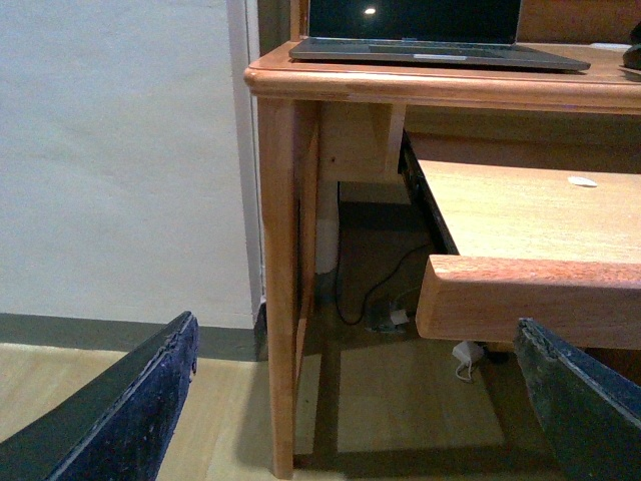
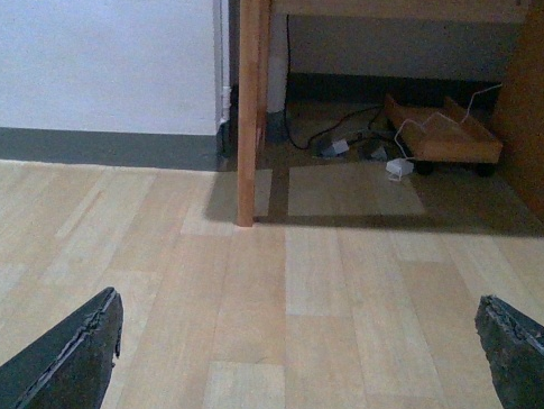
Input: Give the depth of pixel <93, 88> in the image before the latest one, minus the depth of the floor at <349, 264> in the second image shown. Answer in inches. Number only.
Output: -11.5
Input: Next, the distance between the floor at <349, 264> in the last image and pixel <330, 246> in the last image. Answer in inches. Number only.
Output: 2.8
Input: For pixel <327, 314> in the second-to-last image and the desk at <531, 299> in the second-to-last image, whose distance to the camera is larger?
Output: pixel <327, 314> in the second-to-last image
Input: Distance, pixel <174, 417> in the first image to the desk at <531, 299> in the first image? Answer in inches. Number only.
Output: 7.1
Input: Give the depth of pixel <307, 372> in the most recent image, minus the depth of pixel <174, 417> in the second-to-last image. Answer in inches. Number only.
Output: 24.4
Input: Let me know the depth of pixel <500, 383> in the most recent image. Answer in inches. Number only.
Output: 3.6
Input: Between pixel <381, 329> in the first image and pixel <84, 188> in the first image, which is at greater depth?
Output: pixel <381, 329> in the first image
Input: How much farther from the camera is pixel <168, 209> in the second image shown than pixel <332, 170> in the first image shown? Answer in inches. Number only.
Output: 8.0
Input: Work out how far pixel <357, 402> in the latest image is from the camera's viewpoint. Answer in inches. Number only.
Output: 26.1
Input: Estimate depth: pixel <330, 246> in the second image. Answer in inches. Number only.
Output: 40.0
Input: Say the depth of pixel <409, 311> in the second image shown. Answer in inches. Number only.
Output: 33.2
